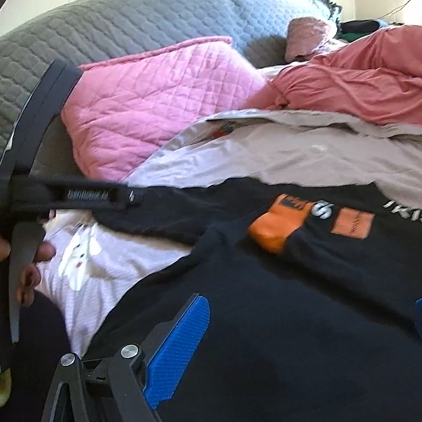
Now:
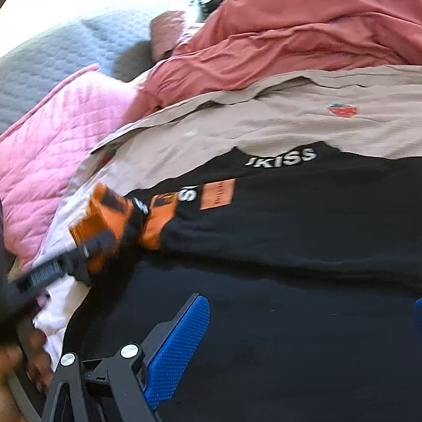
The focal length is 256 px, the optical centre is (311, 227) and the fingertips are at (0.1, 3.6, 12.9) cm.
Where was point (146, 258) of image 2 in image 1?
[257, 255]
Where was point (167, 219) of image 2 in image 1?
[295, 226]
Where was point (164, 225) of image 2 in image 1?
[292, 231]
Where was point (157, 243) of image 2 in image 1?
[279, 246]
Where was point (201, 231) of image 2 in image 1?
[332, 255]
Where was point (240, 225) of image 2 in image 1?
[372, 265]
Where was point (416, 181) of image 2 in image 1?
out of view
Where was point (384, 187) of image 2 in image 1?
out of view
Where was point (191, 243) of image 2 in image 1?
[321, 263]
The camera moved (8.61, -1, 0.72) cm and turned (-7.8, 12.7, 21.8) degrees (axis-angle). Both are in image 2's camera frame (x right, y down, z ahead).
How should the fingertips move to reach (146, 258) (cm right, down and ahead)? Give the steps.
Match in image 1: (257, 255)
Lens distortion: too large to triangulate
Depth by eye ≈ 25.0 cm
Right of the camera ≈ -19.2 cm
Down from the camera ≈ 3.7 cm
Offset = (right, down, depth) - fingertips = (-19.2, 3.7, 25.0) - (0.1, 3.6, 12.9) = (-19.3, 0.1, 12.1) cm
Between the fingers? no
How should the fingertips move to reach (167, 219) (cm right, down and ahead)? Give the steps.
Match in image 1: (295, 226)
Lens distortion: too large to triangulate
Depth by eye ≈ 27.3 cm
Right of the camera ≈ -17.4 cm
Down from the camera ≈ -0.9 cm
Offset = (right, down, depth) - fingertips = (-17.4, -0.9, 27.3) - (0.1, 3.6, 12.9) = (-17.5, -4.5, 14.4) cm
Between the fingers? no
